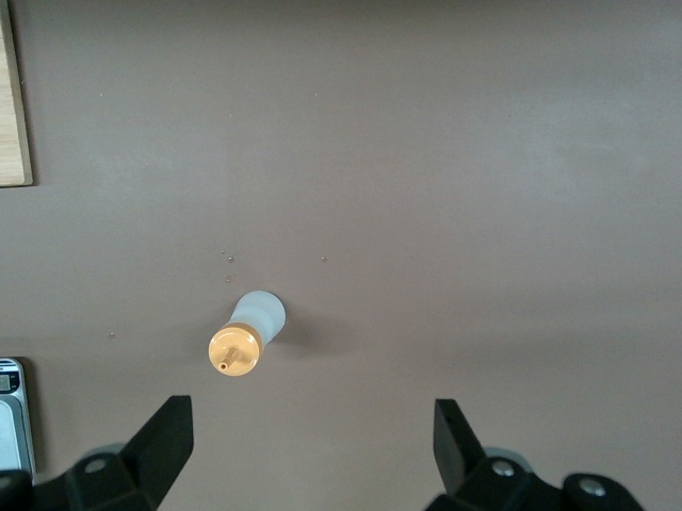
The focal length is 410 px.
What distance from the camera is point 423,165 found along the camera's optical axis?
1.850 ft

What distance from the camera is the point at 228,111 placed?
55.6cm

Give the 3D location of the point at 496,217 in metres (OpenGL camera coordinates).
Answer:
(0.212, 0.055, -0.572)

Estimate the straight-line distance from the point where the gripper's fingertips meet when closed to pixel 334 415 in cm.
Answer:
47.1

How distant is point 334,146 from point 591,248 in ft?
1.276

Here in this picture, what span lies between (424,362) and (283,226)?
280 mm

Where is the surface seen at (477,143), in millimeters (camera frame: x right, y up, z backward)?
(183, 156, -561)

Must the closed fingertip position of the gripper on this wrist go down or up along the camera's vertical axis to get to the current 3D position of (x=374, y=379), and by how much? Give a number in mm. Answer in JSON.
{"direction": "down", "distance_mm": 118}

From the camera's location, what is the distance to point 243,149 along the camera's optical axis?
1.840 ft

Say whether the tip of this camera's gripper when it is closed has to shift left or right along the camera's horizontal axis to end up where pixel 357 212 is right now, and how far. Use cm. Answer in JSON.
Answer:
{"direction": "right", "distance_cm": 3.0}

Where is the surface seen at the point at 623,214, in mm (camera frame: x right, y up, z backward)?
(392, 60, -572)

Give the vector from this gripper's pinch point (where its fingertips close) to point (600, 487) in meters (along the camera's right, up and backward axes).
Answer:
(0.070, 0.007, 0.070)

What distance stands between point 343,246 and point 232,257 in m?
0.156

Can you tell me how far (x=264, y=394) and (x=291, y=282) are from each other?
0.558 feet

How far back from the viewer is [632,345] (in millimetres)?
592

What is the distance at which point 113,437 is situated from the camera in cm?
60.5

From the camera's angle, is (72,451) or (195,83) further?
(72,451)

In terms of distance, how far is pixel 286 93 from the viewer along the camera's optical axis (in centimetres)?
55.3

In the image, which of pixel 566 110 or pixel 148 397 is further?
pixel 148 397

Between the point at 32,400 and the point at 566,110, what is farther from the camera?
the point at 32,400

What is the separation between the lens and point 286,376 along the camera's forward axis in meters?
0.596

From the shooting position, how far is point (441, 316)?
587 millimetres

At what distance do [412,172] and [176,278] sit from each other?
0.362 m

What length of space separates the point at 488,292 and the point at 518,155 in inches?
7.60

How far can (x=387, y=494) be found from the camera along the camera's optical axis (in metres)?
0.616
